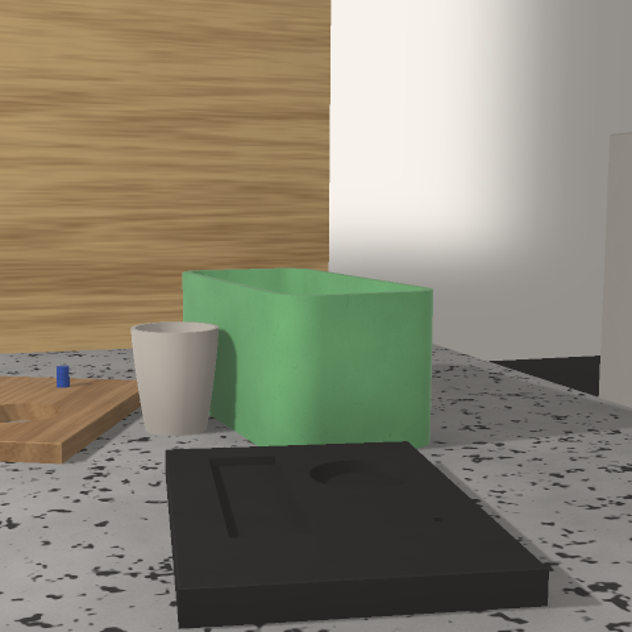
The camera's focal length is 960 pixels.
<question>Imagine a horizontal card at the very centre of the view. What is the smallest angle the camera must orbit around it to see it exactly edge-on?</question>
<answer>7 degrees.</answer>
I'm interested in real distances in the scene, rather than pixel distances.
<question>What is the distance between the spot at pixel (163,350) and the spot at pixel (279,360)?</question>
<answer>0.069 m.</answer>
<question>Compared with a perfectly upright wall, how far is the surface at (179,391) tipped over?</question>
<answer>8 degrees.</answer>
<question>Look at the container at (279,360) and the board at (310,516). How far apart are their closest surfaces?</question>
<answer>0.017 m.</answer>
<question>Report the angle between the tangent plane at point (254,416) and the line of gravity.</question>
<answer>0 degrees.</answer>
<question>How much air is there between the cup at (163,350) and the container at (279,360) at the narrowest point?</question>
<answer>0.004 m.</answer>
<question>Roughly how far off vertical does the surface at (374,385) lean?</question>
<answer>0 degrees.</answer>
